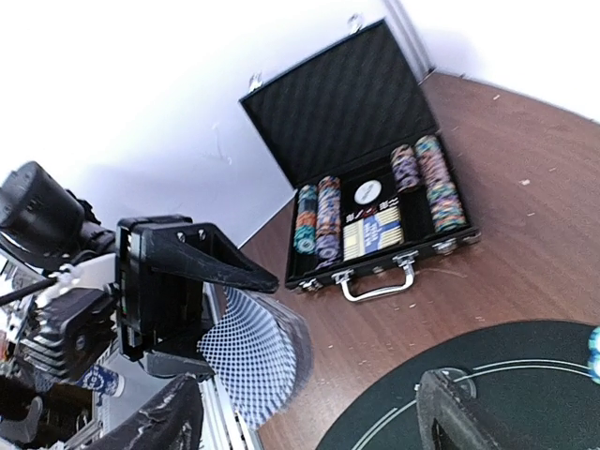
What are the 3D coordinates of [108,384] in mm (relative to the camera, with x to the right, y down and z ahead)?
(-485, 402, 614)

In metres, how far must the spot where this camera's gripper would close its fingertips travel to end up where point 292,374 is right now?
0.042

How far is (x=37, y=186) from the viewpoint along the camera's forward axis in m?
0.163

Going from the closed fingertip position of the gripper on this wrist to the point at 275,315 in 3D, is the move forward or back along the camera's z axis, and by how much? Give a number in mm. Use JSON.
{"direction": "forward", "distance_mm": 48}

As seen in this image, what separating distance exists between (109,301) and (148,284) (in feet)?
0.116

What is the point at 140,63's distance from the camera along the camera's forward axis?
486 mm

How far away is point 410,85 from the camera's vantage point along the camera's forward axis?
464mm

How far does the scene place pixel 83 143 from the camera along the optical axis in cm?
51.5

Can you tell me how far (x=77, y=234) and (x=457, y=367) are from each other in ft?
1.273

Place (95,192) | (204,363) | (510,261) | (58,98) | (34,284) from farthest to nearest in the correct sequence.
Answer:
(95,192)
(58,98)
(510,261)
(204,363)
(34,284)

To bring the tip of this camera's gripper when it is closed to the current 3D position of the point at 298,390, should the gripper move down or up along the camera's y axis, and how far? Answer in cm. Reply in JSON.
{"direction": "down", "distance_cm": 2.6}

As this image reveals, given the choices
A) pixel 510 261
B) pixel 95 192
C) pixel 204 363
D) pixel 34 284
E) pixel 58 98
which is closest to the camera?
pixel 34 284

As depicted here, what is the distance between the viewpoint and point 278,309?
148 millimetres

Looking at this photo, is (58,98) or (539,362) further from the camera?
(58,98)

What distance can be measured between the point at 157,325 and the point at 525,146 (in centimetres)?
51.9

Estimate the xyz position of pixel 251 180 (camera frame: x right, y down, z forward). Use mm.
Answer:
(-116, -93, 695)

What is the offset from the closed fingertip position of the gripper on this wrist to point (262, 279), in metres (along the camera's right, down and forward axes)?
(-0.024, -0.023, 0.081)

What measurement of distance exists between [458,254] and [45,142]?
754 millimetres

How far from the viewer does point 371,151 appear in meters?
0.543

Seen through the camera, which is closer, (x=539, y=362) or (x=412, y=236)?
(x=539, y=362)

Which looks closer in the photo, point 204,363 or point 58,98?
point 204,363

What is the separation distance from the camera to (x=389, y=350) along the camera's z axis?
36.5 cm

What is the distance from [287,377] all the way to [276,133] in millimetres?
498

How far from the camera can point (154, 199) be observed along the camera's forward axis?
0.632m

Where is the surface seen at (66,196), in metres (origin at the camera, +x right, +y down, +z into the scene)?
(-0.178, -0.019, 0.191)

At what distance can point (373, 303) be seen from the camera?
0.419 metres

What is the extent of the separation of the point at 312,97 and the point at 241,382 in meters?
0.477
